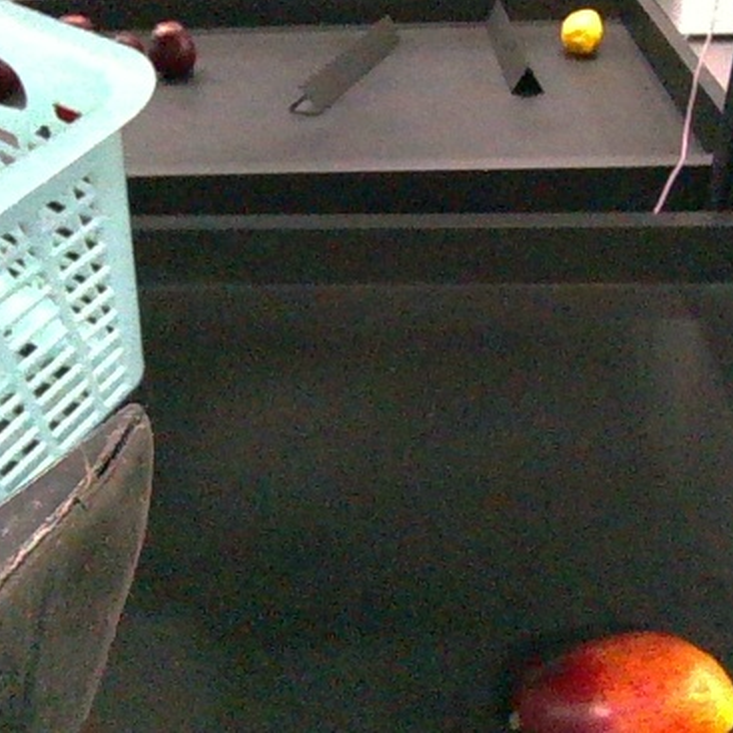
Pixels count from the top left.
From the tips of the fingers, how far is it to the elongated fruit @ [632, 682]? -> 39.3 centimetres
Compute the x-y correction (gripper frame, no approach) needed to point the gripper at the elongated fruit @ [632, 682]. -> 10.8 centimetres right, 33.4 centimetres down
